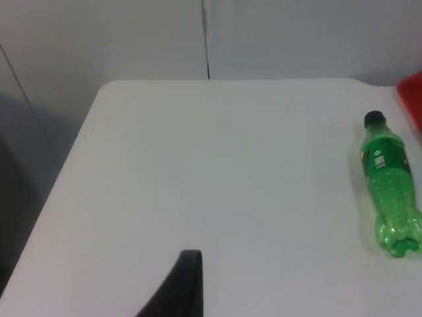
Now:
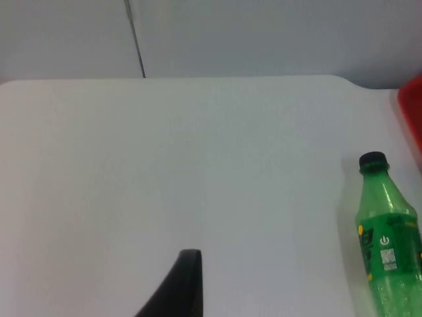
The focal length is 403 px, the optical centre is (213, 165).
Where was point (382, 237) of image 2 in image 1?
[376, 151]
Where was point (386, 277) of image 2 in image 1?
[378, 172]
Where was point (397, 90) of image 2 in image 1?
[396, 87]
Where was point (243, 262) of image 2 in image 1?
[276, 179]
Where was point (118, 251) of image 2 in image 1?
[188, 170]
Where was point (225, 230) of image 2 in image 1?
[264, 161]
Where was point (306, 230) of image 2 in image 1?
[324, 163]
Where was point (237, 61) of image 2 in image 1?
[276, 65]
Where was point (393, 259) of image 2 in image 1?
[382, 161]
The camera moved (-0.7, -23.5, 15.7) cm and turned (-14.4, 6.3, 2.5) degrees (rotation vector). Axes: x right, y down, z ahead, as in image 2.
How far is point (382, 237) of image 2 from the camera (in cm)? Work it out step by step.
Match in image 1: (376, 151)
Lens distortion: small
Corrected for the turn = (376, 151) rotated by (14.4, -6.3, -2.5) degrees = (329, 43)
Disparity in y = 43 - 237 = -194 px
Pixels from centre = 43 - 165 = -122 px
Depth = (focal length * move down - pixels from centre * move ahead) / disparity = (403 * (-23.5) - (-122) * 15.7) / (-194) = (-9470.5 - (-1915.4)) / (-194) = -7555.1 / (-194) = 38.9 cm
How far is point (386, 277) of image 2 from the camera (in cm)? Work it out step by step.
Match in image 1: (378, 172)
Lens distortion: small
Corrected for the turn = (378, 172) rotated by (14.4, -6.3, -2.5) degrees = (330, 64)
Disparity in y = 64 - 277 = -213 px
Pixels from centre = 64 - 165 = -101 px
Depth = (focal length * move down - pixels from centre * move ahead) / disparity = (403 * (-23.5) - (-101) * 15.7) / (-213) = (-9470.5 - (-1585.7)) / (-213) = -7884.8 / (-213) = 37.0 cm
